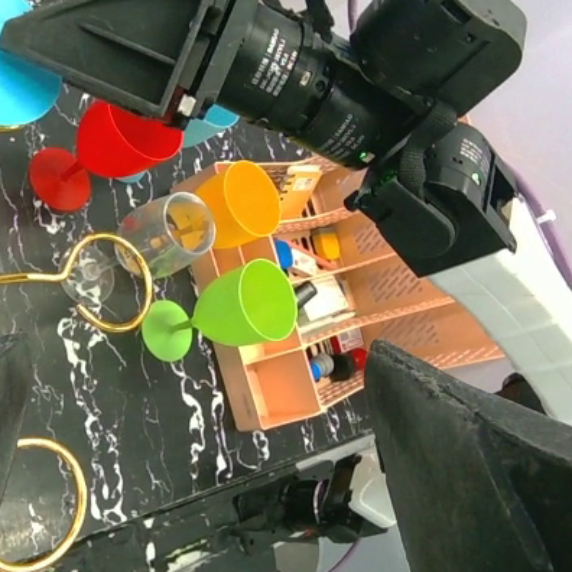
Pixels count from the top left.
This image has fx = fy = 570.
the green goblet near column 246, row 308 horizontal offset from tool tip (metres; count right as positive) = 0.045
fingertips to the green goblet near column 246, row 308 along approach axis (metres) = 0.271
